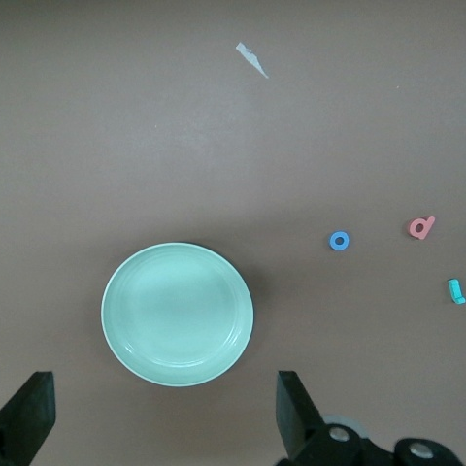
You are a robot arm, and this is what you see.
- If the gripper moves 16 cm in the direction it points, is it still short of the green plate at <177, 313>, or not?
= yes
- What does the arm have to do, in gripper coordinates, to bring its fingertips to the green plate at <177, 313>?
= left by 0.8 cm / down by 7.0 cm / forward by 34.0 cm
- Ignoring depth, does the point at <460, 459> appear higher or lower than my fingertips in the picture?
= lower
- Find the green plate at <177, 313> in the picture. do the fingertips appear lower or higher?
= lower
